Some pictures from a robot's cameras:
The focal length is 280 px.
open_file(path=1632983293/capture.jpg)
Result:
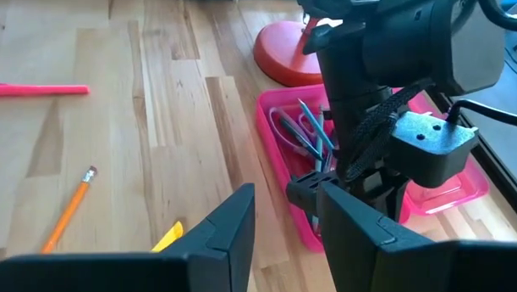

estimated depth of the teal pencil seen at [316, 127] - 14.5 inches.
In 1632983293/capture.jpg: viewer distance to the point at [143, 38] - 16.7 inches.
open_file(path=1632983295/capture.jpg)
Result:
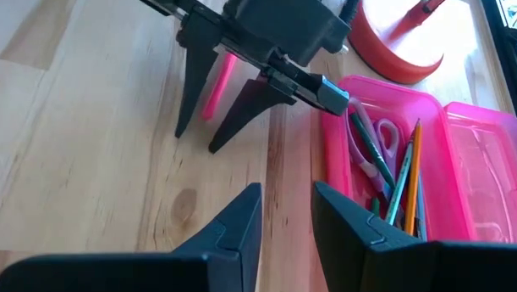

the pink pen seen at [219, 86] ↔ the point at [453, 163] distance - 10.0 inches.
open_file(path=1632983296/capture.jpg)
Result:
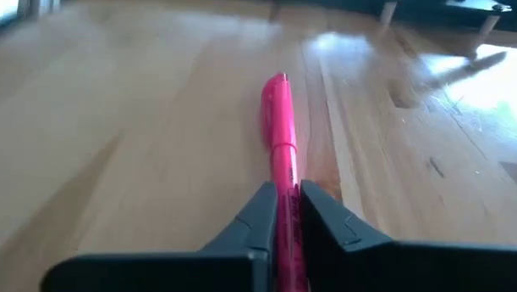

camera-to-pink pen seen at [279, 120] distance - 4.3 inches.
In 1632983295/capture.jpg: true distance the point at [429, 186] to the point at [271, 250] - 7.6 inches.
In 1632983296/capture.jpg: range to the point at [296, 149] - 4.0 inches.
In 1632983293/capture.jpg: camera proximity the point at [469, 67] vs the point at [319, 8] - The point at [469, 67].
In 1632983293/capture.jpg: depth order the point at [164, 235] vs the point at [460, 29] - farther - The point at [164, 235].
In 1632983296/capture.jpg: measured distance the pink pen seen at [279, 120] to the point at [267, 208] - 1.6 inches.
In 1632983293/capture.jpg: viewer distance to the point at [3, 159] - 11.3 inches.
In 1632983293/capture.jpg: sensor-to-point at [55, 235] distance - 10.1 inches.
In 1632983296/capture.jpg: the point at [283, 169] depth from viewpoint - 3.7 inches.
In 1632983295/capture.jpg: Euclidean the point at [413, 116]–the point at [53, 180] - 13.7 inches.
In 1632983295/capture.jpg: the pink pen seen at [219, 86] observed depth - 9.6 inches.
